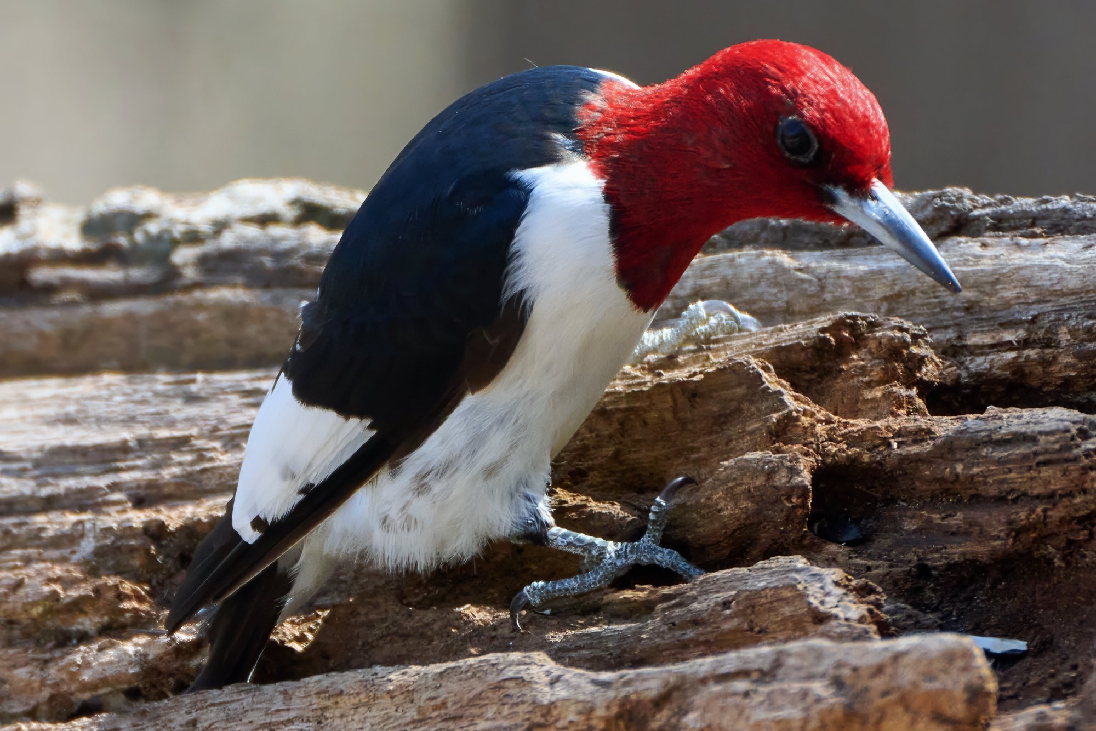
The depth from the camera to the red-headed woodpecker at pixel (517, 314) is twenty-eight centimetres.
